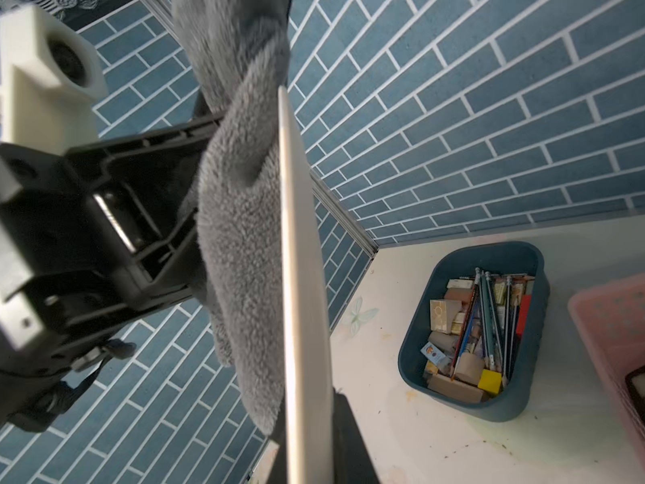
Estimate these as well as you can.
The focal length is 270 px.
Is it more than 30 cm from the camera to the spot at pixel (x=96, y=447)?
Yes.
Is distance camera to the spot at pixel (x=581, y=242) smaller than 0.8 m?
Yes.
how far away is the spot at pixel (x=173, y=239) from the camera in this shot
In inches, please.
4.3 in.
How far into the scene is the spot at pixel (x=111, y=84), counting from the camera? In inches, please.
21.4 in.
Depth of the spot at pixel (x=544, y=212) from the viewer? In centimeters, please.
50.2 cm.
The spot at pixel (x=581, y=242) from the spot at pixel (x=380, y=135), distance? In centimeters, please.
37.3 cm.
